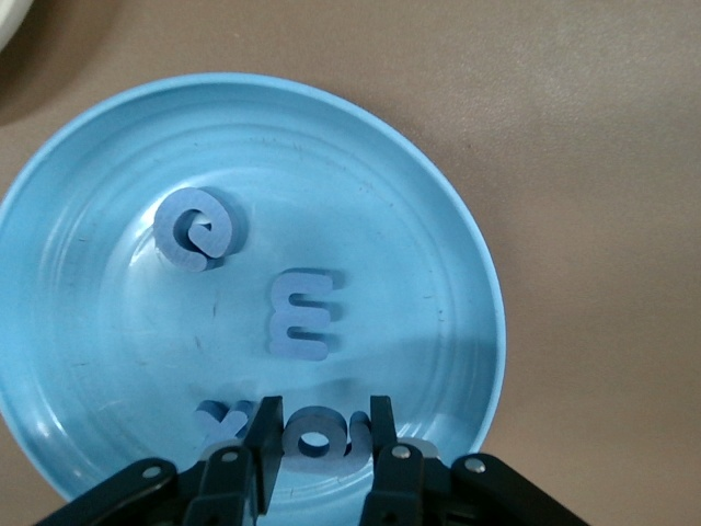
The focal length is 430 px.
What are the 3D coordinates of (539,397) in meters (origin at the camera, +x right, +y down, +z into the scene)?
(0.082, 0.058, 0.185)

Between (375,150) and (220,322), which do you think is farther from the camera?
(220,322)

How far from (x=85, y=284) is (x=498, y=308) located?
0.163m

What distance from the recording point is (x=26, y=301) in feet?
0.545

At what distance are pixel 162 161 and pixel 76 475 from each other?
137mm

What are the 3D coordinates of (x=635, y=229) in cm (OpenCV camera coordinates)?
(11.3, -1.4, 16.9)

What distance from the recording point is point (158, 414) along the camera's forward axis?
7.33 inches

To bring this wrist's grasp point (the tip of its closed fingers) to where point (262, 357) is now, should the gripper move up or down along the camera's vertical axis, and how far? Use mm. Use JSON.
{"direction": "up", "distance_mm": 20}

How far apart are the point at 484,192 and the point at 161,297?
0.139m

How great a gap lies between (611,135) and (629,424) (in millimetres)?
125

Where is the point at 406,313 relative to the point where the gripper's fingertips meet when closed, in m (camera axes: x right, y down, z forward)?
(0.033, -0.040, 0.009)

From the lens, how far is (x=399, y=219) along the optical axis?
16.4 cm

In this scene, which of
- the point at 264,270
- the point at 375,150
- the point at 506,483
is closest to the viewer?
the point at 506,483

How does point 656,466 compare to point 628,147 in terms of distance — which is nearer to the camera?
point 628,147

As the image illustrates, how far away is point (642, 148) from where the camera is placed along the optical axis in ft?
0.532

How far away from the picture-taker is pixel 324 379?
0.181 m

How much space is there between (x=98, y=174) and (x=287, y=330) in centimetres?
9.3

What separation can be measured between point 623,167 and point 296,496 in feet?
0.635

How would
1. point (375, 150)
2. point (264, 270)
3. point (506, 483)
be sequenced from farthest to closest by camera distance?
point (264, 270) → point (375, 150) → point (506, 483)

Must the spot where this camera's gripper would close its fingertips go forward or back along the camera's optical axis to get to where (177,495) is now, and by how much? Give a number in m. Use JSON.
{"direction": "back", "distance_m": 0.057}

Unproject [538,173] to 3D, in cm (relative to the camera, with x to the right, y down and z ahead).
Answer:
(7.3, -3.6, 16.6)

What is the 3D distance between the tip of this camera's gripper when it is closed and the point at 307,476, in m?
0.042

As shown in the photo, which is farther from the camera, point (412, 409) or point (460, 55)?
point (412, 409)

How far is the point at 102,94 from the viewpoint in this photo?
166 mm

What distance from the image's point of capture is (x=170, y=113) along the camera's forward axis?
0.490 feet

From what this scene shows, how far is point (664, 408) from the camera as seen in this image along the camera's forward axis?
18.4 centimetres

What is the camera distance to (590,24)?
0.154 meters
